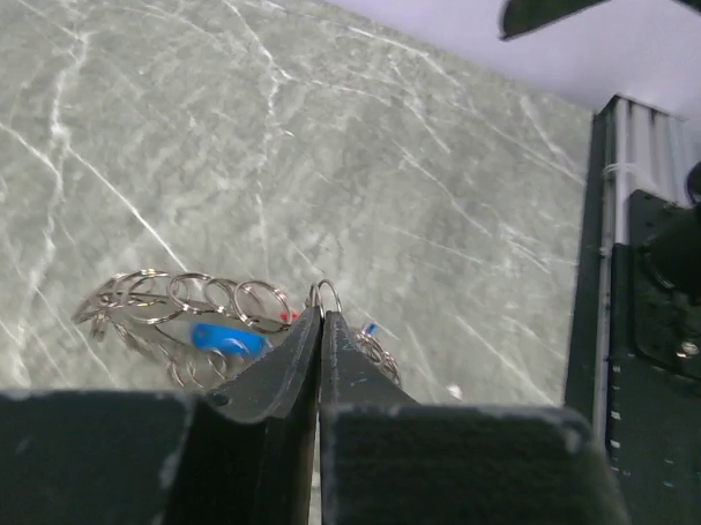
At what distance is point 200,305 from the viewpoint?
293mm

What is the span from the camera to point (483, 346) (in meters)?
0.32

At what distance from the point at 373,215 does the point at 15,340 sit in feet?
0.85

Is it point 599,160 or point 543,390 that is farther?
point 599,160

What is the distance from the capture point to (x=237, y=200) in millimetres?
353

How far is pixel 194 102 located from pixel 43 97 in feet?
0.40

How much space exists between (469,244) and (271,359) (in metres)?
0.30

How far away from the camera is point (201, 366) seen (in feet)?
0.89

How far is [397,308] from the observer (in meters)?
0.33

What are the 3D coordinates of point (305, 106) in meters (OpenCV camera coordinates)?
(-0.044, -0.152, 0.441)

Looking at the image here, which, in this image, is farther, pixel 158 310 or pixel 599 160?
pixel 599 160

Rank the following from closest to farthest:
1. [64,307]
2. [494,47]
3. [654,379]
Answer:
1. [64,307]
2. [654,379]
3. [494,47]

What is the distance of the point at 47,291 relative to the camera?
10.95 inches

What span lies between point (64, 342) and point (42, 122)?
0.668 ft

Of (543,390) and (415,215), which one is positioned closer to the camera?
(543,390)

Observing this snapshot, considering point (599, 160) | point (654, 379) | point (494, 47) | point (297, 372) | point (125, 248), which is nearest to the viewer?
point (297, 372)

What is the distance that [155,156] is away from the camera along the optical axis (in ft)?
1.19

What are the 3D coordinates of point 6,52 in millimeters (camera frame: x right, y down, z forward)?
(-309, -189, 398)

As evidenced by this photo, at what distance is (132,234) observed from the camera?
1.035 feet

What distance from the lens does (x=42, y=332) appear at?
26.3 centimetres

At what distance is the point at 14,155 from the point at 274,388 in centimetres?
36.3

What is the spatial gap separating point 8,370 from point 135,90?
0.27 m

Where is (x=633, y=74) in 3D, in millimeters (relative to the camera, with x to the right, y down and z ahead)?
(348, -231, 559)
